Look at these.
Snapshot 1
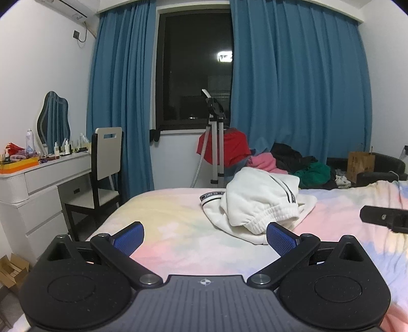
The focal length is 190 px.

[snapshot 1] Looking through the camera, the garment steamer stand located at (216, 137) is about 1.24m away.
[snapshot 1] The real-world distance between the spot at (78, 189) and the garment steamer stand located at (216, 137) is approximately 1.44m.
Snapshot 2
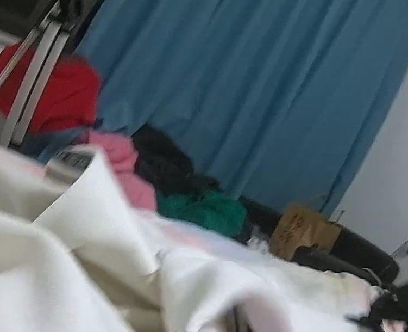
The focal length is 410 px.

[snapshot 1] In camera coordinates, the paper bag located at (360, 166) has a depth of 1.33m.
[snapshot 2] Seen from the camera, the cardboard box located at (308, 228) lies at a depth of 1.88m.
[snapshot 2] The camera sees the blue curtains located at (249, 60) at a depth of 1.95m.
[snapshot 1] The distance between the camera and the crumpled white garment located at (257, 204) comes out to 0.46m.
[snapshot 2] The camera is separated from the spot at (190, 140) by 1.93m.
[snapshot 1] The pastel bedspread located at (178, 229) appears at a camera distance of 0.51m.
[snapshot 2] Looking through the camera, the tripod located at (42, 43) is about 1.07m away.
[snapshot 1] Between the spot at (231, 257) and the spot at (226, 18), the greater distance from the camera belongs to the spot at (226, 18).
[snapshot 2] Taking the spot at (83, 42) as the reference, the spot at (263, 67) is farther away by 0.41m.
